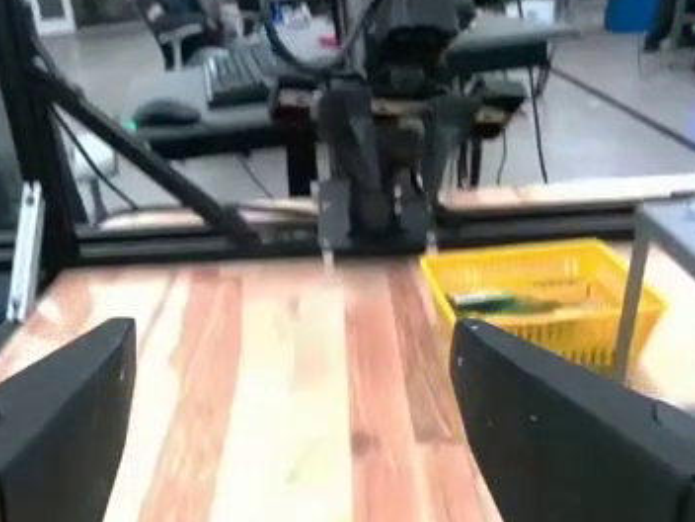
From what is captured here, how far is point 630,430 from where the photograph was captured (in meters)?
0.07

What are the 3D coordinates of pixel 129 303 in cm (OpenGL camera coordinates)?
(-22.1, -4.4, -62.8)

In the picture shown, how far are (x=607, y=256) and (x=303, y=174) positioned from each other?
0.62 metres

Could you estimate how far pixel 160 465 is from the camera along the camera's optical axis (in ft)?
1.41

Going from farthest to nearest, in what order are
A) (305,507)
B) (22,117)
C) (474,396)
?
(22,117) > (305,507) > (474,396)

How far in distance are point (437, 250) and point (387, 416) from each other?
0.27 meters

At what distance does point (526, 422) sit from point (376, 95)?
40.4 cm

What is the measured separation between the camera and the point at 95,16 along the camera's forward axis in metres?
4.15

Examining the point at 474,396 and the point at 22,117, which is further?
the point at 22,117

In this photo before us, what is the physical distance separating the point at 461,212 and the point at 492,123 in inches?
9.60

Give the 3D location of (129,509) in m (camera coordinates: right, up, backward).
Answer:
(-0.138, -0.158, -0.396)

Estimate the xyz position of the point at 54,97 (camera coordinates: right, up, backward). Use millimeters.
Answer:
(-303, 169, -620)

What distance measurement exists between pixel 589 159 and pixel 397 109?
10.666 feet

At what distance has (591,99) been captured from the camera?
4.49m

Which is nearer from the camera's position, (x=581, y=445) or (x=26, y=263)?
(x=581, y=445)

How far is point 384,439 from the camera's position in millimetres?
454

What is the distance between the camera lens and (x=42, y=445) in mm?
64

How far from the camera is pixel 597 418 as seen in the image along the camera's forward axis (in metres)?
0.08

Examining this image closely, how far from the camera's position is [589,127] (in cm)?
395.9

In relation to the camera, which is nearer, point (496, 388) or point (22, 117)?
point (496, 388)

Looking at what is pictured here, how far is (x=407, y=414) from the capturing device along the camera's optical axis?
0.48m

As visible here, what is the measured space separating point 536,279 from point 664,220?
8.16 inches

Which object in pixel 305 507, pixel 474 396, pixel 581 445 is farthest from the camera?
pixel 305 507
